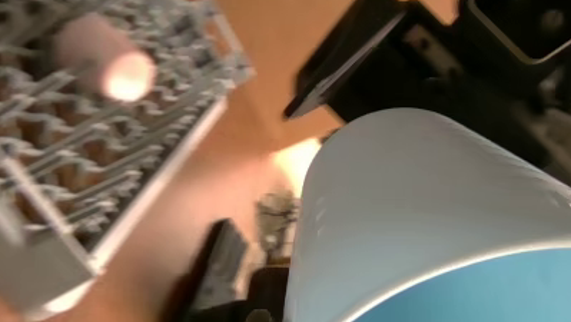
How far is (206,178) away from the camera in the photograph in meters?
0.73

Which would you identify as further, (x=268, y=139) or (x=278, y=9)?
(x=268, y=139)

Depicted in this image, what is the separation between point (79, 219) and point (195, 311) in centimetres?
18.7

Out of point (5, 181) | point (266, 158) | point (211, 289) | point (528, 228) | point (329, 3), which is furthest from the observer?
point (266, 158)

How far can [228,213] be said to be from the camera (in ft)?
2.46

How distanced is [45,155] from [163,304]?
0.22 meters

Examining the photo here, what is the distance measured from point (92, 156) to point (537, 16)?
0.46 metres

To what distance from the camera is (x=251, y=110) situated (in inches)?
38.47

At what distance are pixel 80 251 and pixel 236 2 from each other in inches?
26.05

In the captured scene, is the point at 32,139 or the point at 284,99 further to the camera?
the point at 284,99

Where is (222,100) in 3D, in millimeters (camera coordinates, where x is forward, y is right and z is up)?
(786, -106, 101)

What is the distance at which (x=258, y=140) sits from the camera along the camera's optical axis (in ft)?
3.13

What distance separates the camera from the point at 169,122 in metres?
0.63

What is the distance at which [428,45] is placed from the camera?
0.23 meters

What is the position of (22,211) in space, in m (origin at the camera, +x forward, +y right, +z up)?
(0.349, -0.200, -0.038)

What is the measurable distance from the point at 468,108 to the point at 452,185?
0.488 feet

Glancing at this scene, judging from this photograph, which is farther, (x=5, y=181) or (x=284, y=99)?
(x=284, y=99)

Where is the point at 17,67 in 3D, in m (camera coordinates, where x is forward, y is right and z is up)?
(0.466, -0.270, 0.094)

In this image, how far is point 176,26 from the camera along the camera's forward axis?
0.70 meters

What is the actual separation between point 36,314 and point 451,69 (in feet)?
1.23

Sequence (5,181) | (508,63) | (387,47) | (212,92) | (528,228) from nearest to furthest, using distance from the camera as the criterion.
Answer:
(528,228), (508,63), (387,47), (5,181), (212,92)

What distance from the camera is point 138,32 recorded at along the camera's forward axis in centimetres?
64.0

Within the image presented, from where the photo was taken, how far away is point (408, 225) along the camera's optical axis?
0.251ft
